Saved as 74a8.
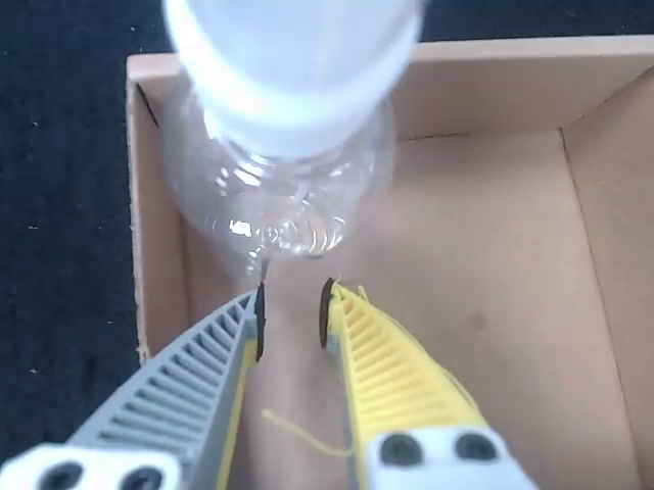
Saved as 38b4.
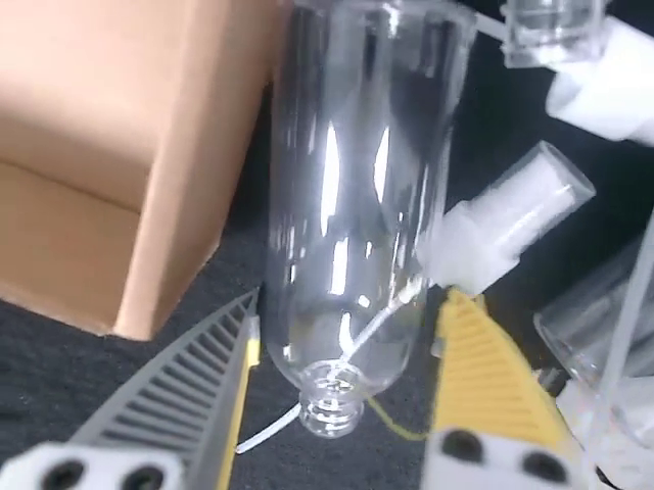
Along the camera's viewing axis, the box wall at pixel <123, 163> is 15.2 centimetres out.
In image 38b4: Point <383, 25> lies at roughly 9.3 centimetres from the camera.
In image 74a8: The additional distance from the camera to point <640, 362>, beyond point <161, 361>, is 6.8 centimetres.
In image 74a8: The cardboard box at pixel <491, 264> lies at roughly 17.8 centimetres from the camera.
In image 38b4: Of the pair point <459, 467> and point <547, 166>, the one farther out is point <547, 166>.
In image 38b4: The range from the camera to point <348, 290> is 11.2 centimetres.
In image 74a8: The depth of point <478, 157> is 18.7 centimetres.
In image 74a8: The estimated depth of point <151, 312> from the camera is 11.9 centimetres.
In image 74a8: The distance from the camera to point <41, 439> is 14.9 centimetres.
